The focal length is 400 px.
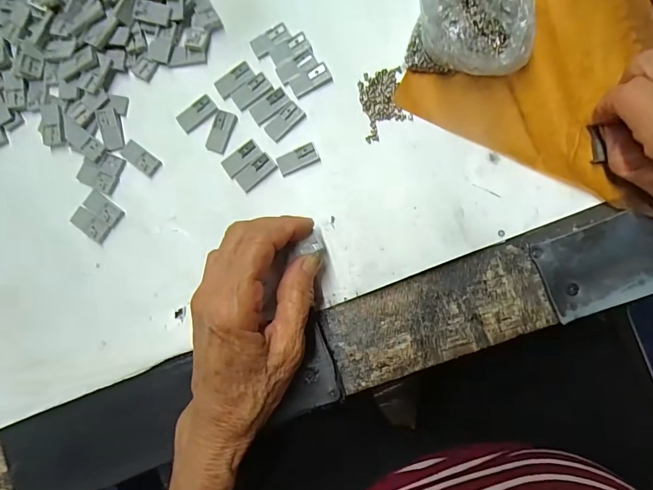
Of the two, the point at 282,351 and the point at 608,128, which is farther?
the point at 608,128

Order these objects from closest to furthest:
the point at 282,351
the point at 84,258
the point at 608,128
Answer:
the point at 282,351 < the point at 608,128 < the point at 84,258

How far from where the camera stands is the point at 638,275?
0.786 feet

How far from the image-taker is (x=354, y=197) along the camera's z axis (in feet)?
0.841

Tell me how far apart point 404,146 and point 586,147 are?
11.7 cm

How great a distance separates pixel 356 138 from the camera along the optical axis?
0.863 feet

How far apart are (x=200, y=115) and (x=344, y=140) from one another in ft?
0.331

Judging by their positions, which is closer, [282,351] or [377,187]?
[282,351]

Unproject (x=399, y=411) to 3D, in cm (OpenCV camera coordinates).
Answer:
(8.7, 19.8, 47.3)

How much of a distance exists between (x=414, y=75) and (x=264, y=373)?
0.212 meters

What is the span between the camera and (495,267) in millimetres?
253

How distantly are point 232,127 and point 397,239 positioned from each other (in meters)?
0.136

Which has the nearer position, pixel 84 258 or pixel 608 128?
pixel 608 128

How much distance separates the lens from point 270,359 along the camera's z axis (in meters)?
0.199

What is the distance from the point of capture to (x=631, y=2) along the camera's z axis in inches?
10.48

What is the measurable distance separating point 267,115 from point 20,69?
179mm

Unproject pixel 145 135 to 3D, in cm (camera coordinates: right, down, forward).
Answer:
(-12.6, -7.6, 27.7)

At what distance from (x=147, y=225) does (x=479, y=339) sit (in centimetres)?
23.0

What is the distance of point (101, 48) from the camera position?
275 mm

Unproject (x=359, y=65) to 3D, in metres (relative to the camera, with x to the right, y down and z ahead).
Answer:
(0.022, -0.122, 0.271)

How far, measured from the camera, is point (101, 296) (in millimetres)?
268

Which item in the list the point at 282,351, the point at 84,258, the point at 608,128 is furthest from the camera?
the point at 84,258

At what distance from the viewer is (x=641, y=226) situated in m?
0.242
